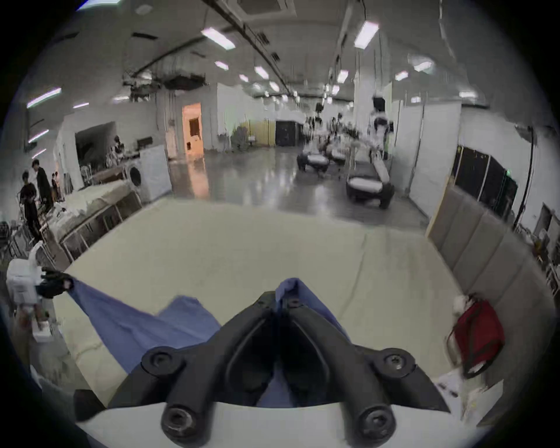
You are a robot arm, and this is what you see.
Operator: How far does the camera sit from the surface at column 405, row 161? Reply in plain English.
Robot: 251 centimeters or so.
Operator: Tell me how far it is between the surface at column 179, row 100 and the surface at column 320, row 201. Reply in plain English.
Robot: Roughly 786 centimeters.
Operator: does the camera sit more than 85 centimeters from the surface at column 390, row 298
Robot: no
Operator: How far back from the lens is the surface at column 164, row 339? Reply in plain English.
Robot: The camera is 31 centimeters from the surface at column 164, row 339.
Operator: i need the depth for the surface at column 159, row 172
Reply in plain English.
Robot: That's 222 centimeters.
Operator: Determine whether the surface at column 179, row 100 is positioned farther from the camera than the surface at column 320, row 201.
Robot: yes
